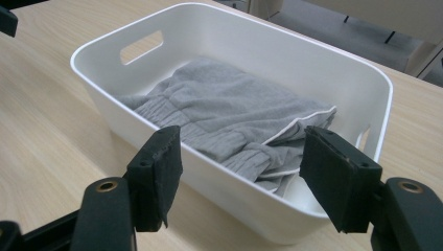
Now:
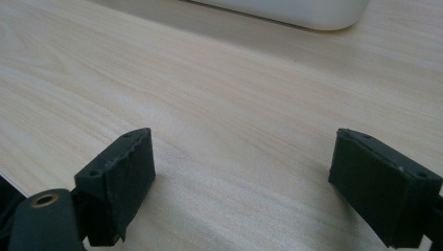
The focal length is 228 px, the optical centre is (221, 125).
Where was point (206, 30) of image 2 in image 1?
[176, 221]
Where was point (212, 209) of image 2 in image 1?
out of view
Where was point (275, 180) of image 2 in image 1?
out of view
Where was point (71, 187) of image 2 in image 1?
on the gripper
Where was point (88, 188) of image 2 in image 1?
on the gripper
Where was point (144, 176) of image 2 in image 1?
on the gripper
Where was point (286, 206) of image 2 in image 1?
out of view
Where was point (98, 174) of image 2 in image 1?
on the gripper
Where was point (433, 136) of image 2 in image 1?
out of view
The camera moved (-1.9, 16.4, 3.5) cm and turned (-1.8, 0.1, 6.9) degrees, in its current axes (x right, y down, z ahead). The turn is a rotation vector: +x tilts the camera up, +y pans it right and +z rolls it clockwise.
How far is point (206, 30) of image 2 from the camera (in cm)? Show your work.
In image 1: (176, 221)
Lens distortion: small
Corrected for the turn = (176, 221) rotated by (1.8, -0.1, -6.9) degrees = (187, 217)
Disparity in y = 217 − 30 = 187 px
Pixels from centre = 217 − 125 = 92 px
Depth = (focal length × move down − pixels from centre × move ahead) ÷ disparity = (228 × 16.4 − 92 × 3.5) ÷ 187 = (3739.2 − 322) ÷ 187 = 3417.2 ÷ 187 = 18.3 cm
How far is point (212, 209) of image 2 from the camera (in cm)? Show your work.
In image 1: out of view, so can't triangulate
Depth by eye ≈ 9.2 cm
